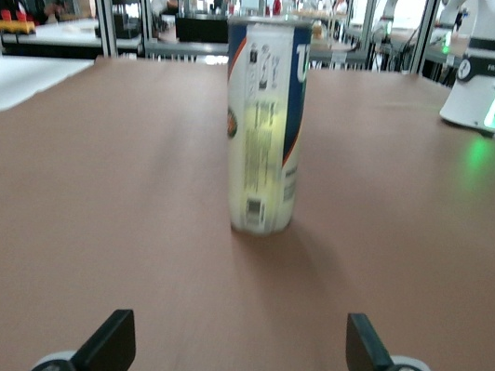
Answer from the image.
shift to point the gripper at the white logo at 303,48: Right by 44mm and up by 175mm
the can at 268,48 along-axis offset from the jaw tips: 149mm
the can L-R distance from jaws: Right by 13mm
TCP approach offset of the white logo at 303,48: 159mm
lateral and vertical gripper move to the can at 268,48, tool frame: Right by 13mm and up by 172mm
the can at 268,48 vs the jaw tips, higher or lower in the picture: Higher
